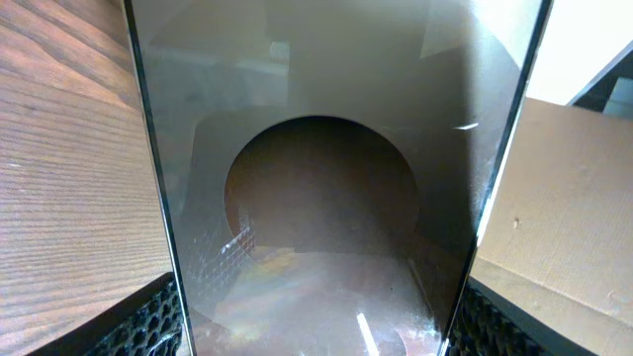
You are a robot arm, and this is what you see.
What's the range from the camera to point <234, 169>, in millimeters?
~80 mm
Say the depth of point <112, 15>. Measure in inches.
~7.9 in
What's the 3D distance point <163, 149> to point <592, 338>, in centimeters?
~91.3 cm
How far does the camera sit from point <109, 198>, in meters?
~0.247 m
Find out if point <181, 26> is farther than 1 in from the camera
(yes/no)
yes
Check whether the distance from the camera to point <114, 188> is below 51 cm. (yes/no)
yes
